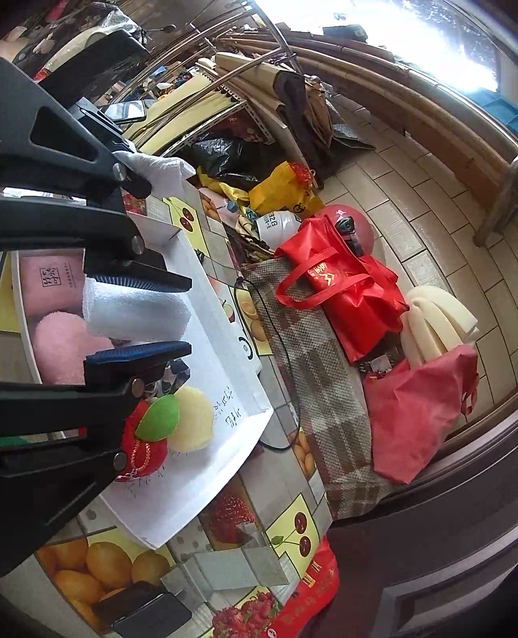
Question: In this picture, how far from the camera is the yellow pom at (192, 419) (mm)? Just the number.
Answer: 208

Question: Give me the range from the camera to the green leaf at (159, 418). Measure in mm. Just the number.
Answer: 152

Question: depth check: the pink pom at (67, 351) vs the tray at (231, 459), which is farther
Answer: tray

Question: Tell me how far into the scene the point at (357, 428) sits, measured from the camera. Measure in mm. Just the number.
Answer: 455

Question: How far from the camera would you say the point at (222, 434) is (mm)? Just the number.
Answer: 264

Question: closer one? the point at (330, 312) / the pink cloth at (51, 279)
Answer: pink cloth at (51, 279)

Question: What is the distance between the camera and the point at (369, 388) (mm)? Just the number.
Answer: 530

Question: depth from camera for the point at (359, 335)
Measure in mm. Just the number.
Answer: 547

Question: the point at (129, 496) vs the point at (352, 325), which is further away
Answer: point at (352, 325)

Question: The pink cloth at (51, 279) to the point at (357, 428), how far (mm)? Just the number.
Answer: 568

